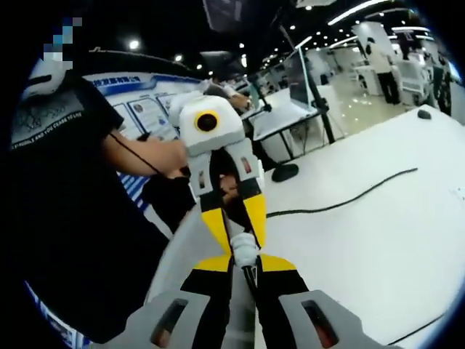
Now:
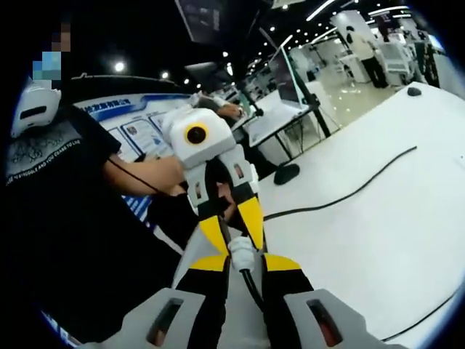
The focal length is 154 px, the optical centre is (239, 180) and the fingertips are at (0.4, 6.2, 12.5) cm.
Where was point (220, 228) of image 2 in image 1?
[223, 222]
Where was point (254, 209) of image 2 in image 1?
[260, 206]
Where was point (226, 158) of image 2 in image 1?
[233, 150]
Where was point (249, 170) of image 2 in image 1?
[257, 166]
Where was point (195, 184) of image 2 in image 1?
[199, 172]
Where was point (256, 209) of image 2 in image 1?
[261, 206]
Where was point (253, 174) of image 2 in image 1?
[260, 170]
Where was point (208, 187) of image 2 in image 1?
[212, 177]
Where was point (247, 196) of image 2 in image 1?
[253, 192]
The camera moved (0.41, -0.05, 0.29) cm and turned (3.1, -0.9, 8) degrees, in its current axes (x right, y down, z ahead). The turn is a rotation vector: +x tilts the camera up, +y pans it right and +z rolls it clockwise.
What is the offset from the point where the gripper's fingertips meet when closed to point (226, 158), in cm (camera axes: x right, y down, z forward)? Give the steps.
In image 1: (233, 150)
Lens distortion: small
With the camera's turn undone = (233, 150) rotated by (-3.1, 0.9, -8) degrees = (232, 160)
Shift in x = 232 - 226 = 6 px, too small to triangulate
Depth ≈ 19.3 cm
Right of the camera = (x - centre x) × depth / focal length = (226 - 239) × 19.3 / 154 = -1.6 cm
Down from the camera = (y - centre y) × depth / focal length = (158 - 180) × 19.3 / 154 = -2.8 cm
From the fingertips = (right, down, depth) - fingertips = (-1.6, -2.8, 19.3) - (0.4, 6.2, 12.5) = (-2.0, -9.0, 6.8) cm
Between the fingers? no
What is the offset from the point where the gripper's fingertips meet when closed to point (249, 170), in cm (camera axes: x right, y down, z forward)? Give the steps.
In image 1: (257, 166)
Lens distortion: small
With the camera's turn undone = (257, 166) rotated by (-3.1, 0.9, -8) degrees = (258, 172)
Shift in x = 258 - 249 = 9 px, too small to triangulate
Depth ≈ 18.5 cm
Right of the camera = (x - centre x) × depth / focal length = (249 - 239) × 18.5 / 154 = 1.2 cm
Down from the camera = (y - centre y) × depth / focal length = (170 - 180) × 18.5 / 154 = -1.2 cm
From the fingertips = (right, down, depth) - fingertips = (1.2, -1.2, 18.5) - (0.4, 6.2, 12.5) = (0.8, -7.4, 6.0) cm
Between the fingers? no
